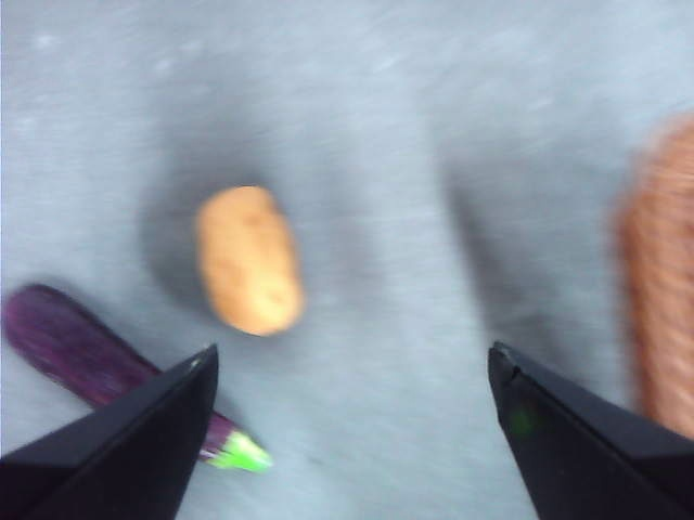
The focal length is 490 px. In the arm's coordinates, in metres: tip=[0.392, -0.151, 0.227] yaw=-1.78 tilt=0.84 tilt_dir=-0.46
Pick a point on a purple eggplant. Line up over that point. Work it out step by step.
Purple eggplant: pixel (75, 352)
Going straight down, the gripper lands at: (268, 439)
Gap right in the image ≈ -0.113 m
Gap up in the image ≈ 0.039 m
Image right, in the arm's axes = (cos(yaw), sin(yaw)) = (cos(-1.78), sin(-1.78)) = (-0.208, -0.978)
Image up, in the arm's axes = (-sin(yaw), cos(yaw)) = (0.978, -0.208)
Move = gap right × image right + gap up × image up = -0.113 × (-0.208, -0.978) + 0.039 × (0.978, -0.208) = (0.062, 0.102) m
New position = tip + move = (0.392, -0.151) + (0.062, 0.102) = (0.454, -0.049) m
Distance to move = √(0.062² + 0.102²) = 0.119 m
Lined up before the move (within 0.02 m)? 0.119 ≥ 0.02, so no
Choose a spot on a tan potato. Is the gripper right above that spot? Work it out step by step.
Tan potato: pixel (251, 261)
Going straight down, the gripper lands at: (268, 439)
Gap right in the image ≈ -0.024 m
Gap up in the image ≈ 0.096 m
Image right, in the arm's axes = (cos(yaw), sin(yaw)) = (cos(-1.78), sin(-1.78)) = (-0.208, -0.978)
Image up, in the arm's axes = (-sin(yaw), cos(yaw)) = (0.978, -0.208)
Move = gap right × image right + gap up × image up = -0.024 × (-0.208, -0.978) + 0.096 × (0.978, -0.208) = (0.099, 0.004) m
New position = tip + move = (0.392, -0.151) + (0.099, 0.004) = (0.491, -0.147) m
Distance to move = √(0.099² + 0.004²) = 0.099 m
Lined up (within 0.02 m)? 0.099 ≥ 0.02, so no
